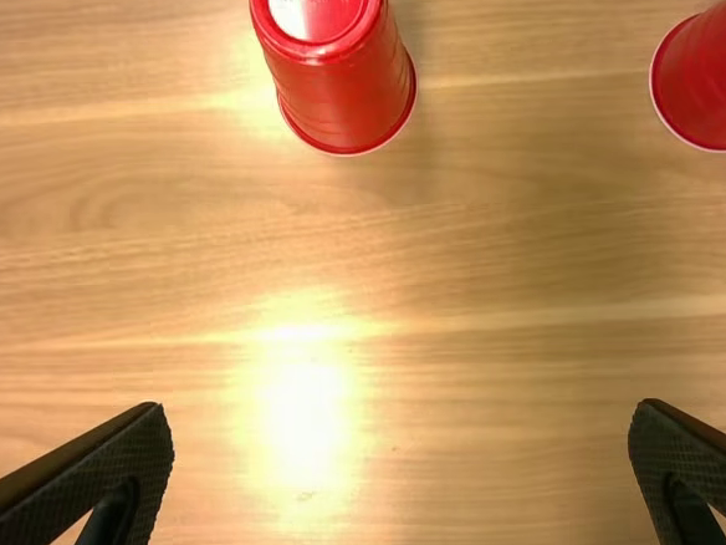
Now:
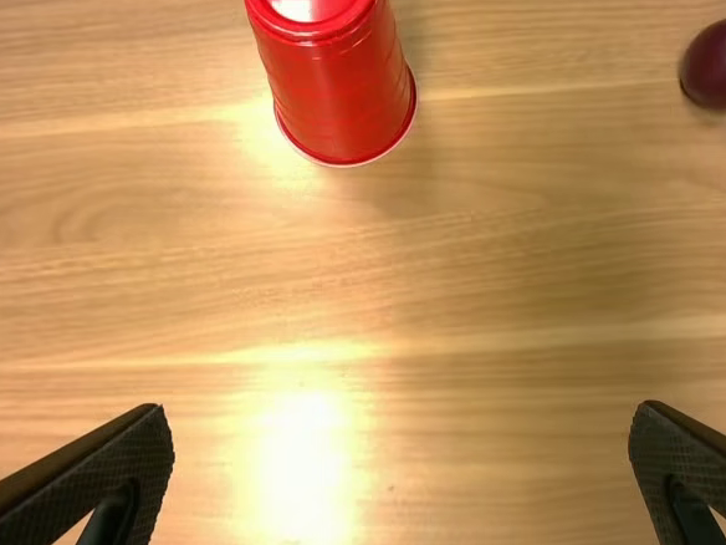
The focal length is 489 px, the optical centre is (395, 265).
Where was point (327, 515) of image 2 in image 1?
[338, 472]
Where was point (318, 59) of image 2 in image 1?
[324, 74]
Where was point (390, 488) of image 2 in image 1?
[394, 448]
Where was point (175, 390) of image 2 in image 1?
[196, 365]
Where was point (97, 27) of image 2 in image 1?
[95, 10]
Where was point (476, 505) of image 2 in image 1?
[469, 463]
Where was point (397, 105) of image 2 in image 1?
[398, 99]
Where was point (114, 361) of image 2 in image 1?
[140, 340]
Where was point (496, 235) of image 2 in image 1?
[491, 222]
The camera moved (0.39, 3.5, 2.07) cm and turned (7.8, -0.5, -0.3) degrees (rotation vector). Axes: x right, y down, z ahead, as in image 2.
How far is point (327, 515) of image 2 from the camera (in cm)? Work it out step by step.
Same point in image 1: (338, 472)
Lens distortion: small
Without the rotation = (338, 472) rotated by (-7.8, 0.5, 0.3) degrees = (337, 555)
Shift in y = 555 - 515 = 40 px
Pixels from centre = 555 - 265 = 290 px
Depth = (focal length × move down - pixels from centre × move ahead) / shift = (489 × 3.5 - 290 × 2.07) / 40 = (1711.5 - 600.3) / 40 = 1111.2 / 40 = 27.8 cm
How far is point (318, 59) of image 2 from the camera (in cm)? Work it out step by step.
Same point in image 1: (324, 74)
Lens distortion: small
Without the rotation = (324, 74) rotated by (-7.8, 0.5, 0.3) degrees = (332, 147)
Shift in y = 147 - 59 = 88 px
Pixels from centre = 147 - 265 = -118 px
Depth = (focal length × move down - pixels from centre × move ahead) / shift = (489 × 3.5 - (-118) × 2.07) / 88 = (1711.5 - (-244.26)) / 88 = 1955.76 / 88 = 22.2 cm
